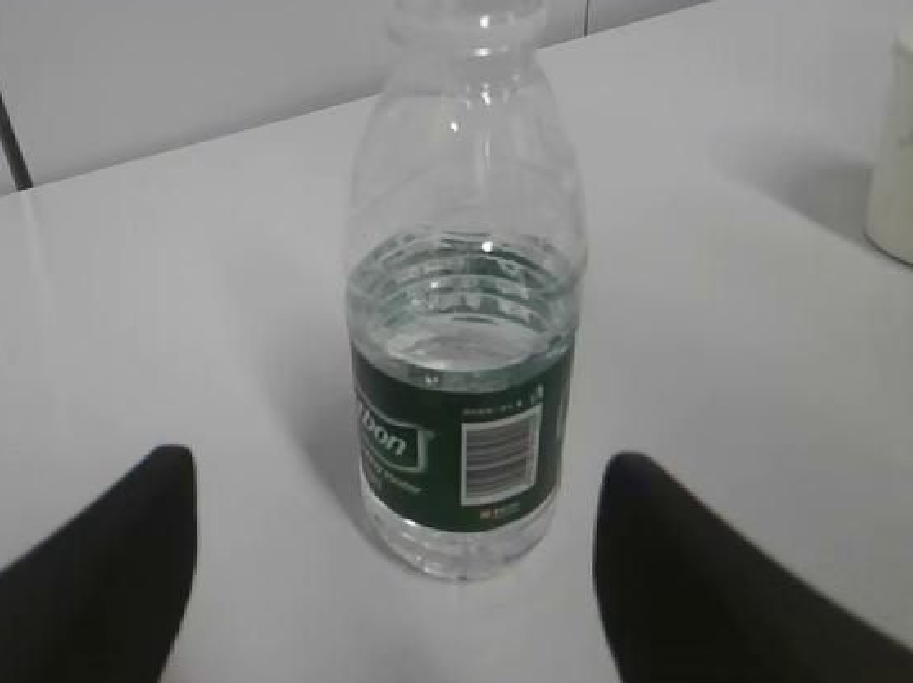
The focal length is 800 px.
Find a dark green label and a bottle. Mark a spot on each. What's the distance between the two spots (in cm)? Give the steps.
Dark green label: at (463, 462), depth ≈ 19.9 cm
Bottle: at (466, 230), depth ≈ 18.3 cm
Offset across the image ≈ 5.7 cm
Depth offset = 19.9 - 18.3 = 1.6 cm
Total distance = sqrt(offset across the image^2 + depth offset^2) = sqrt(5.7^2 + 1.6^2) = 5.9 cm
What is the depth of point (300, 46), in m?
0.495
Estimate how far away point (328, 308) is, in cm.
34.3
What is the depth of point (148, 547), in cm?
9.7
